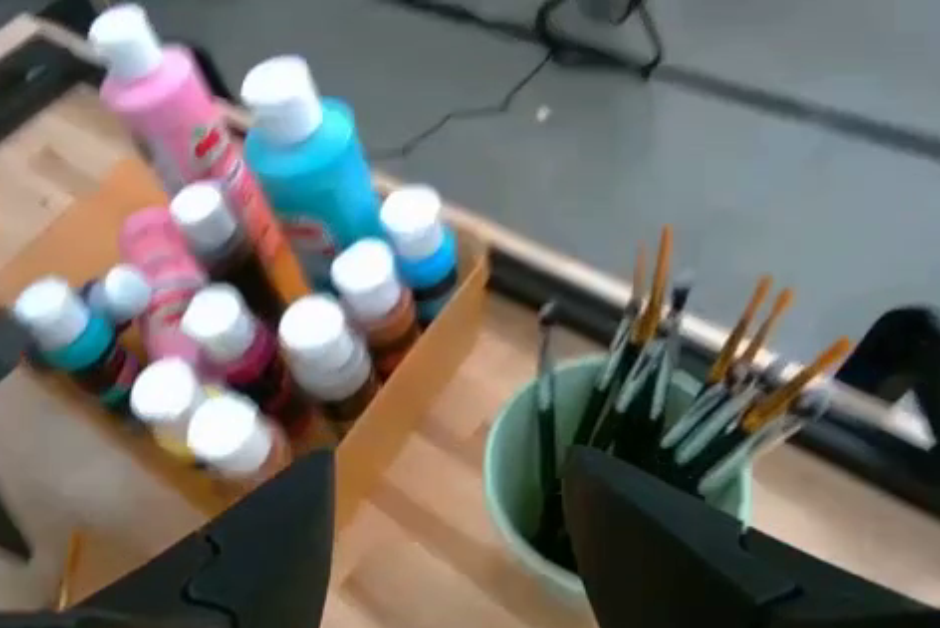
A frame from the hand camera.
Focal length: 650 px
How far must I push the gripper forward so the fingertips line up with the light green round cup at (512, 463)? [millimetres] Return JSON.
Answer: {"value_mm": 108}
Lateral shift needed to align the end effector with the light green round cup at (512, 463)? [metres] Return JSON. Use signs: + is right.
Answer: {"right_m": 0.030}
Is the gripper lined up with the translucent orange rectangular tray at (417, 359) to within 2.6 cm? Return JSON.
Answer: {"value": false}
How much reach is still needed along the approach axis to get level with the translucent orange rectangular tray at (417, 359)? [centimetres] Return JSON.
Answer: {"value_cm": 18.8}
